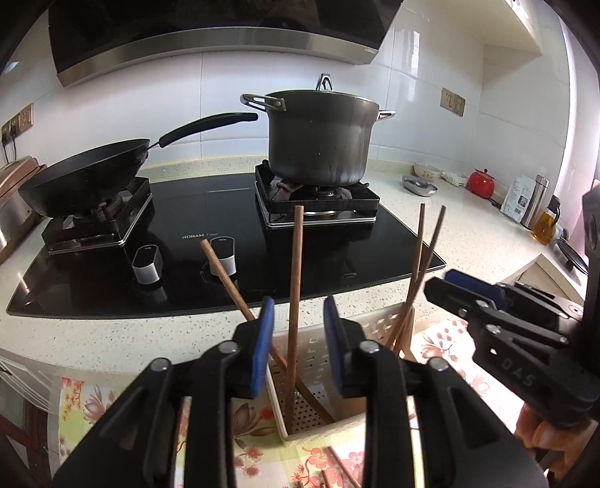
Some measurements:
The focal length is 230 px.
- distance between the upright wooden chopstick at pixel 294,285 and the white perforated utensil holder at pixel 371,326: 102 mm
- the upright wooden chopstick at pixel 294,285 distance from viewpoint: 146 mm
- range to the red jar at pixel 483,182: 738 mm
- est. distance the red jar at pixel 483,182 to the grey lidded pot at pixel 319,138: 887 mm
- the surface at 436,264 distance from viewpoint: 334 mm
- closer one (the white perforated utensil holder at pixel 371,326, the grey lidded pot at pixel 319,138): the white perforated utensil holder
